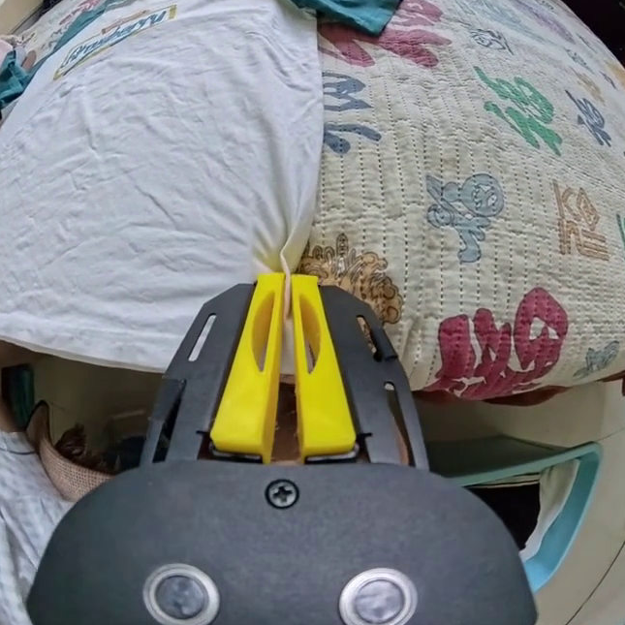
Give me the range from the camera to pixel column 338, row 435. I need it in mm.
about 65 millimeters

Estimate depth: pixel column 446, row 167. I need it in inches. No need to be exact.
about 8 inches

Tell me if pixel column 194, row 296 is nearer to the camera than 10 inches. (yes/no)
yes

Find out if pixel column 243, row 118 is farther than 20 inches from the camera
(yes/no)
no

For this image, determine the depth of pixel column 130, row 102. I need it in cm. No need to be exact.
about 20 centimeters

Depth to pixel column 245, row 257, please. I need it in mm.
about 192 millimeters

